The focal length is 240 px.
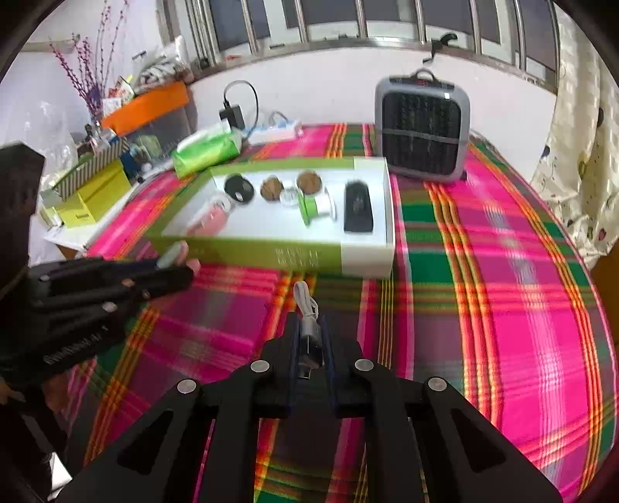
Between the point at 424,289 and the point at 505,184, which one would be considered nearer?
the point at 424,289

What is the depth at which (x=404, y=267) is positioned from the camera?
18.2 centimetres

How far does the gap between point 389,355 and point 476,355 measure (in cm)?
6.3

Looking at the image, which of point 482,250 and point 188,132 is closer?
point 482,250

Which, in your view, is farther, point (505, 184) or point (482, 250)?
point (505, 184)

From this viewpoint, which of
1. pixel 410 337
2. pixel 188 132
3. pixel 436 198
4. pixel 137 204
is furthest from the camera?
pixel 188 132

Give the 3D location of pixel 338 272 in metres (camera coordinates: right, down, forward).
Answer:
(0.024, 0.010, 0.183)

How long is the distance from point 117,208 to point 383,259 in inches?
21.83

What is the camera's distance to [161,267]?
0.451 feet

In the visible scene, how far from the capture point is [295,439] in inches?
4.25

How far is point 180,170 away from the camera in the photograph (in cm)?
38.3

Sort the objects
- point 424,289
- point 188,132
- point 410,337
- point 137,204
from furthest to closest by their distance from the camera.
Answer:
point 188,132
point 137,204
point 424,289
point 410,337

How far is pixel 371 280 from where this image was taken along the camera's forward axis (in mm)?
179

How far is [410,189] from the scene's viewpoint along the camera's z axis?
0.849 ft

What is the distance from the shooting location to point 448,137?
0.674 feet

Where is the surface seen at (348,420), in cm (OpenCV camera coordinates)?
(2.3, 9.2, 11.3)

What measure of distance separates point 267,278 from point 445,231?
172mm

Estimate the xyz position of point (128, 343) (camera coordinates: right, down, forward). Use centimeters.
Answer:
(-16.5, 7.7, 16.3)

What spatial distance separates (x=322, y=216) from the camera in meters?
0.240

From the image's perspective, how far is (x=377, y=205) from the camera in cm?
24.1

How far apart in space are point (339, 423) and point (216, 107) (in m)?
0.754

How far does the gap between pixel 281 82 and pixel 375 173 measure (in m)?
0.432

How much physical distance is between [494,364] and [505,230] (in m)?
0.158
